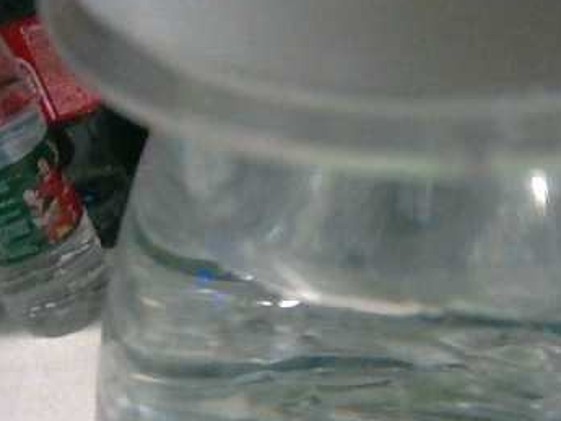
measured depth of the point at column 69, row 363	36.3 cm
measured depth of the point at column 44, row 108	34.4 cm
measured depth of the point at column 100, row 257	37.5 cm
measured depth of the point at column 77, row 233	35.4 cm
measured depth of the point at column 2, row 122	30.4 cm
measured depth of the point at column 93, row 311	37.6 cm
